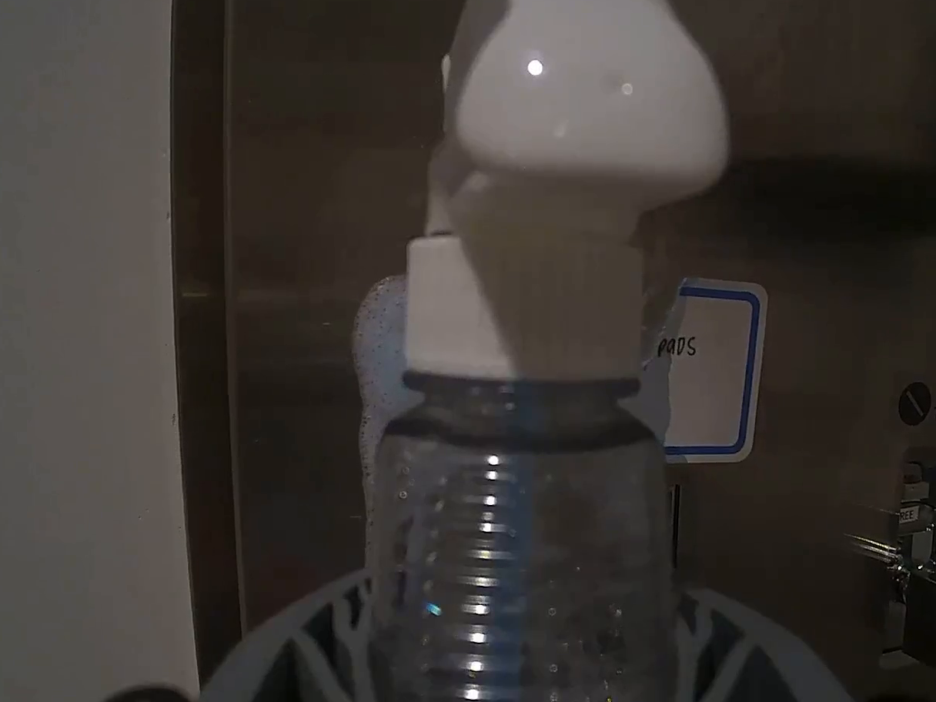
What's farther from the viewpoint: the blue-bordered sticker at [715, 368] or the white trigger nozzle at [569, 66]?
the blue-bordered sticker

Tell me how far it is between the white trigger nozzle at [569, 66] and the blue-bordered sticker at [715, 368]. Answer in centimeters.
17.1 cm

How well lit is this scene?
Dim, with heavy shadows

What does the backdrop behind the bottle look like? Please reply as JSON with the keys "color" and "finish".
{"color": "dark brownish grey", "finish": "smooth and metallic-looking"}

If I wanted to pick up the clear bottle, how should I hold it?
Grip it gently around the body, keeping it upright and avoiding pressing on the white top.

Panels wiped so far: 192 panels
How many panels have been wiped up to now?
So far, 192 panels have been wiped.

